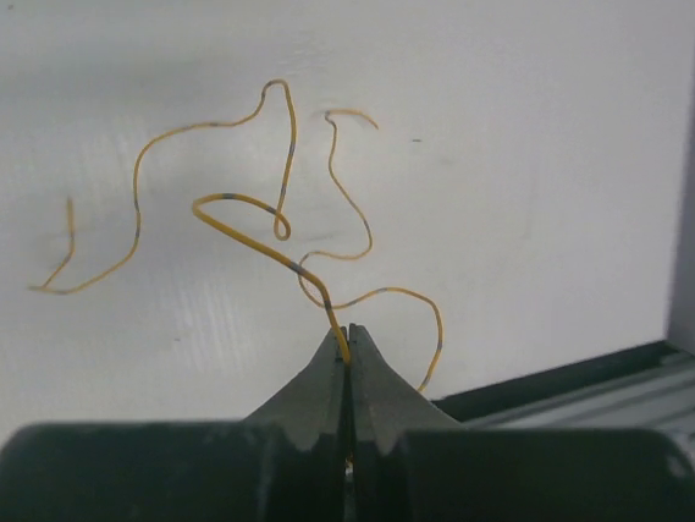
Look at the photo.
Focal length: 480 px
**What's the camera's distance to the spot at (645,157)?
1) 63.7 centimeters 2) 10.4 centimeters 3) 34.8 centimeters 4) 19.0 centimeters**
3

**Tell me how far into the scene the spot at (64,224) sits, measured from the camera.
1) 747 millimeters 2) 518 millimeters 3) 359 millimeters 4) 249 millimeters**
4

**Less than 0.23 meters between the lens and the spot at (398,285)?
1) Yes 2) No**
2

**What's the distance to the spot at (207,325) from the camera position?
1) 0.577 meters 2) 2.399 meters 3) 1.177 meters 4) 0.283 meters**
4

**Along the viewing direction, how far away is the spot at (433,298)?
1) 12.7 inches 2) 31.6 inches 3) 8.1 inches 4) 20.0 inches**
1

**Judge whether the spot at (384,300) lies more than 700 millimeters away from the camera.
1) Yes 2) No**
2

